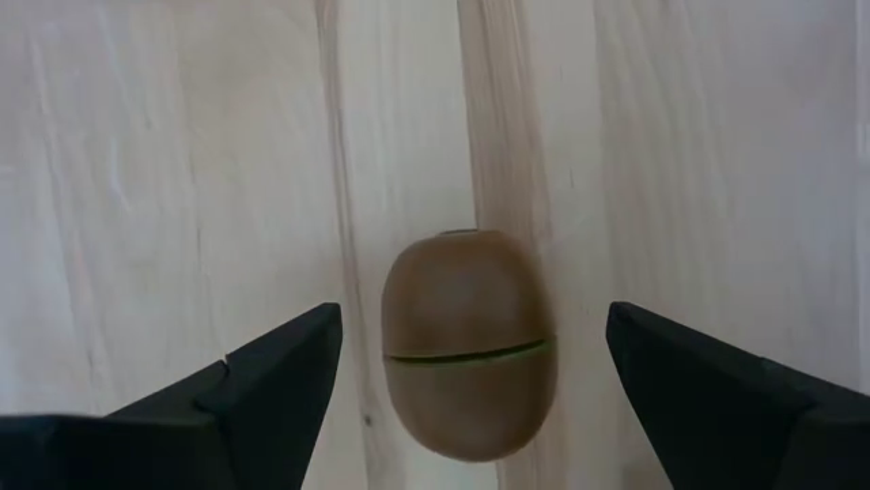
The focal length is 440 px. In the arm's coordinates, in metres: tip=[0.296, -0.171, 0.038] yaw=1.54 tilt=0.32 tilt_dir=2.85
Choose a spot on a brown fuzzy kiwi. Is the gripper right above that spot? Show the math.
Brown fuzzy kiwi: pixel (468, 357)
Going straight down, the gripper lands at: (474, 320)
Offset right in the picture ~ -0.002 m
Offset up in the picture ~ -0.010 m
Picture right, in the arm's axes = (cos(yaw), sin(yaw)) = (cos(1.54), sin(1.54)) = (0.031, 1.000)
Picture up, in the arm's axes = (-sin(yaw), cos(yaw)) = (-1.000, 0.031)
Move = offset right * picture right + offset up * picture up = -0.002 * (0.031, 1.000) + (-0.010) * (-1.000, 0.031) = (0.010, -0.002) m
Target = tip + move = (0.296, -0.171) + (0.010, -0.002) = (0.306, -0.173) m
Length of the move = sqrt(0.010**2 + (-0.002)**2) = 0.010 m
Lined up (within 0.02 m)? 0.010 < 0.02, so yes
